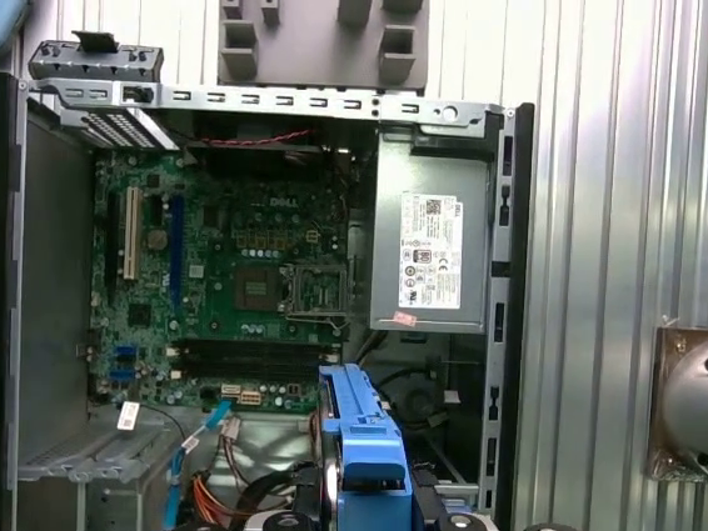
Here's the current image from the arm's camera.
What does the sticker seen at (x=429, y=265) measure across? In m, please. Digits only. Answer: 0.041
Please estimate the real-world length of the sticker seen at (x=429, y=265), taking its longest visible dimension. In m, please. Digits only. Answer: 0.077
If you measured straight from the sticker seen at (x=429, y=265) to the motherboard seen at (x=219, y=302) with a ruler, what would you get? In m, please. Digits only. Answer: 0.222
